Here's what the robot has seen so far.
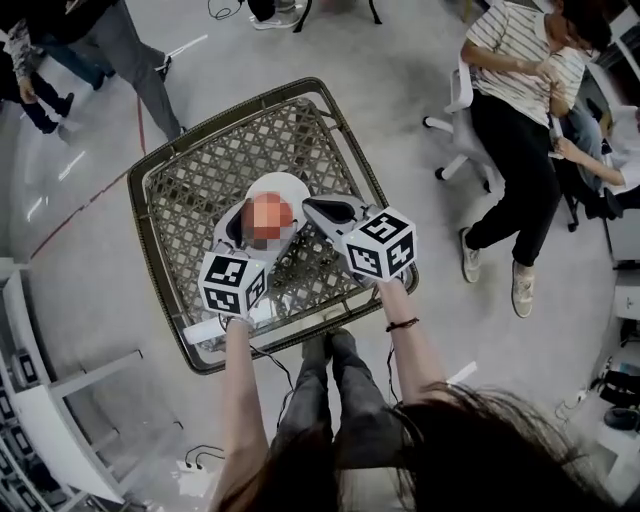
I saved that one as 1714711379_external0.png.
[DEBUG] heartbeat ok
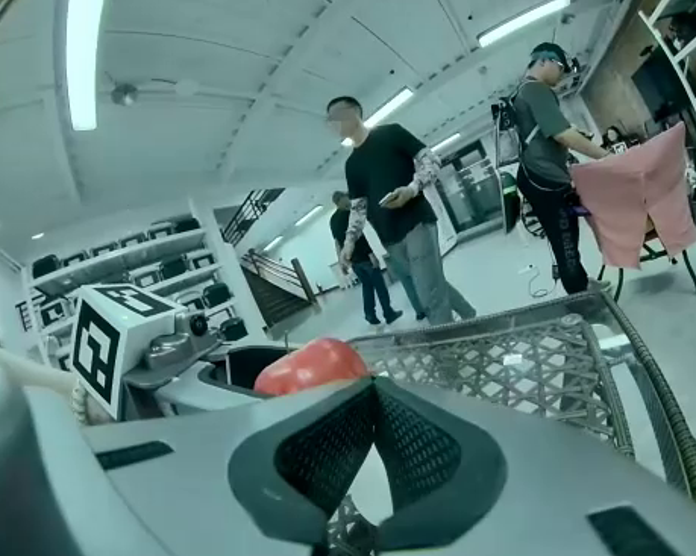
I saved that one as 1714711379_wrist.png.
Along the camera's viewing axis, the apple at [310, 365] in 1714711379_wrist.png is 0.13 meters out.
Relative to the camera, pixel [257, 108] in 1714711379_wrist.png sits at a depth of 2.05 meters.
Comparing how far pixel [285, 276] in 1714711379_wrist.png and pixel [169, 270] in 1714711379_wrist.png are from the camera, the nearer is pixel [169, 270] in 1714711379_wrist.png.
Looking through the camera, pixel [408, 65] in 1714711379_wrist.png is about 2.20 meters away.
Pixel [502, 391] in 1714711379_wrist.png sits 0.23 meters from the camera.
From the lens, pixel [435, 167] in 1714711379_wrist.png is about 1.06 meters away.
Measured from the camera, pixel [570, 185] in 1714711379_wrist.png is 0.79 meters away.
